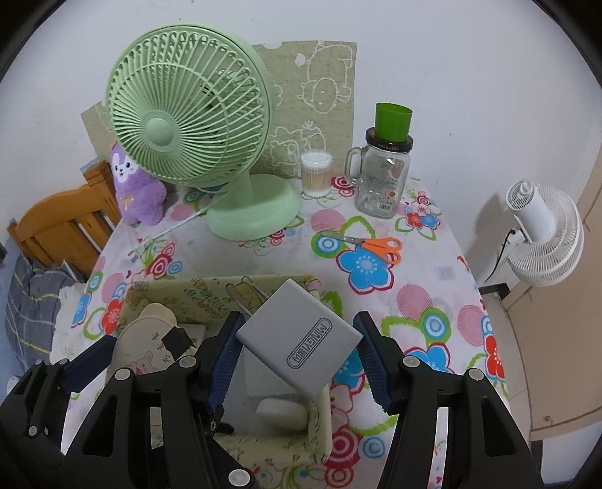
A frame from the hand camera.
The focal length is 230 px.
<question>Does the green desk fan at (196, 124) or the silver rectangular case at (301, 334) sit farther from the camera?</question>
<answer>the green desk fan</answer>
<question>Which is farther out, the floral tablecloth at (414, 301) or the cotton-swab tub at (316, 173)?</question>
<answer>the cotton-swab tub</answer>
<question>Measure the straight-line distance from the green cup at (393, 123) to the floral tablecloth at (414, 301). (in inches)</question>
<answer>9 inches</answer>
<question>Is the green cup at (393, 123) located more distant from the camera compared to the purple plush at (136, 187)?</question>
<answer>no</answer>
